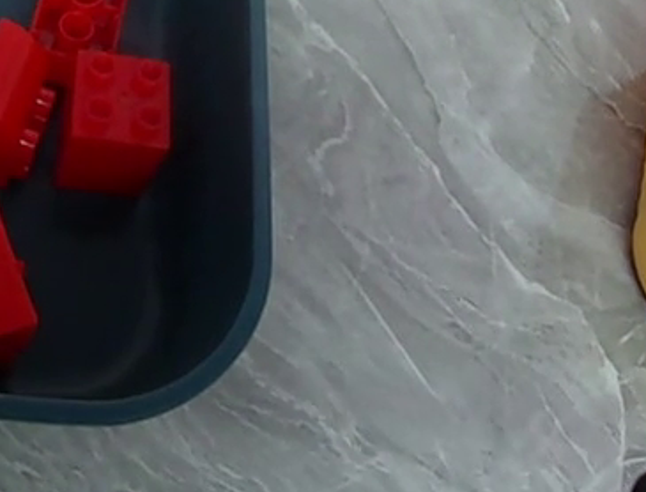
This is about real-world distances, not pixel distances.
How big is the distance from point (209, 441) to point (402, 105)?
0.177 metres

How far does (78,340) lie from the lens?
0.226 metres

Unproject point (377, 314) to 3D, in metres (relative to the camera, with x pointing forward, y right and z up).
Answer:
(0.288, 0.021, -0.026)

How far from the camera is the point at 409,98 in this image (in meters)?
0.339

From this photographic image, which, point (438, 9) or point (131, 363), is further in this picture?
point (438, 9)

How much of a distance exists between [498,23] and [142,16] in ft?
0.680

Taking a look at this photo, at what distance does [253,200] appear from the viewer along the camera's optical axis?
7.97 inches

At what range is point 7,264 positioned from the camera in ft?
0.562

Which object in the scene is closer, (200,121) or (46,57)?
(46,57)

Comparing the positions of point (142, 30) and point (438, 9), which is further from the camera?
point (438, 9)

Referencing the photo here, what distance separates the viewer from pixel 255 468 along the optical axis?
243 millimetres

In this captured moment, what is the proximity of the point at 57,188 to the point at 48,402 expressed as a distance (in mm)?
103

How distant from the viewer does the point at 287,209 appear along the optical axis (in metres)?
0.286

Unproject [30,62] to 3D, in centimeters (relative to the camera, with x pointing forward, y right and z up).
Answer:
(21.0, -8.9, 5.4)

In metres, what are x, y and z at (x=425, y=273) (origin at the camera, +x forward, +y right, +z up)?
(0.306, 0.042, -0.012)

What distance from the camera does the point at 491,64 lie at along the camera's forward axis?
0.377 metres

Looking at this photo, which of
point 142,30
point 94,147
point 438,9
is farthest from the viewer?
point 438,9

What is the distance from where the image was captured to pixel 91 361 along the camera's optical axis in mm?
226

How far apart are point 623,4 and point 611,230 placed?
0.203 m

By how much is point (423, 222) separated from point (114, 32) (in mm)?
149

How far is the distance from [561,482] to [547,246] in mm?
113

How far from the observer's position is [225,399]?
0.810 ft

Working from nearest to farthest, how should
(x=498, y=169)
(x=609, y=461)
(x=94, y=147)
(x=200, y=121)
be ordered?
(x=94, y=147) < (x=200, y=121) < (x=609, y=461) < (x=498, y=169)
